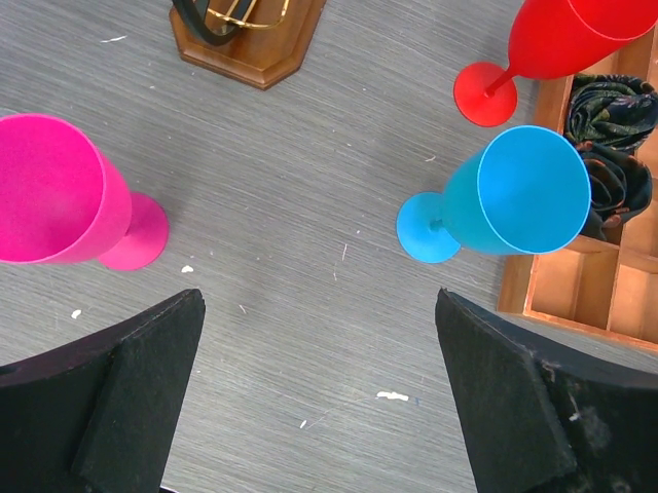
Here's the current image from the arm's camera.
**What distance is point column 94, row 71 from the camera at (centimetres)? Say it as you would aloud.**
thirty-nine centimetres

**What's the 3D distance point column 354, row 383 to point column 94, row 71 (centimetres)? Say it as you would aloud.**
forty centimetres

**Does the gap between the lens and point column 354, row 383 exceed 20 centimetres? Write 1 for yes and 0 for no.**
1

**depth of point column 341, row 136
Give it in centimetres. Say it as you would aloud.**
forty-two centimetres

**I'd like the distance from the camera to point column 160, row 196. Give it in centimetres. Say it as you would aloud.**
thirty-nine centimetres

